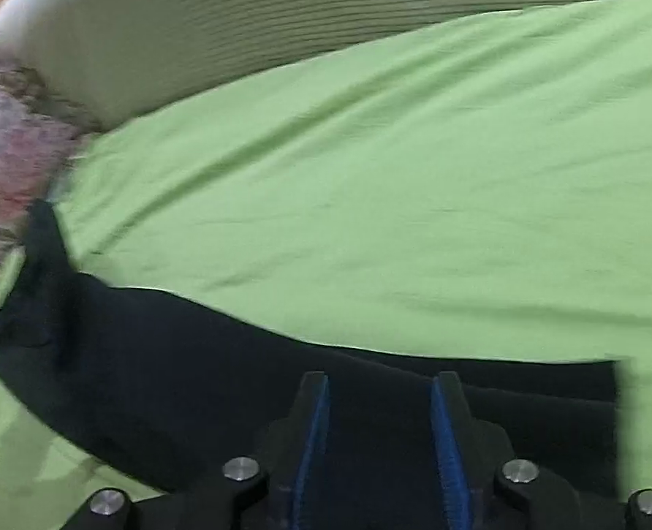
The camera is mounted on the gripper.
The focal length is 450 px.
Prompt: What is the true 3D distance from point [194, 516] to the green sheet located at [527, 167] (m)?
Response: 0.316 m.

Prompt: the depth at the floral patterned cover (m)?
Response: 0.648 m.

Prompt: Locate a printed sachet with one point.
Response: No printed sachet in view, so I can't say.

